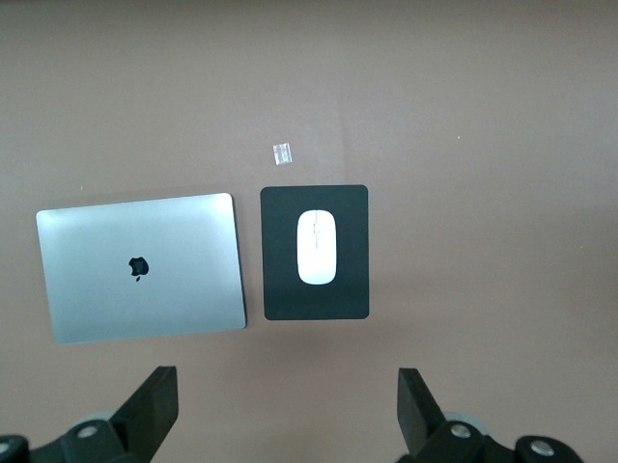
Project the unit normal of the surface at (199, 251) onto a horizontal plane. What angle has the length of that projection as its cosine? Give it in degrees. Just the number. 90
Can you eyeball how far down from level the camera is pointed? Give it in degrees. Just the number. 85
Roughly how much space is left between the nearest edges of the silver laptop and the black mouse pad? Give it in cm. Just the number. 3
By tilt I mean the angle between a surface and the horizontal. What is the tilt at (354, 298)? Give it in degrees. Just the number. 0
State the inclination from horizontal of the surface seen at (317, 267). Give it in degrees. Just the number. 0
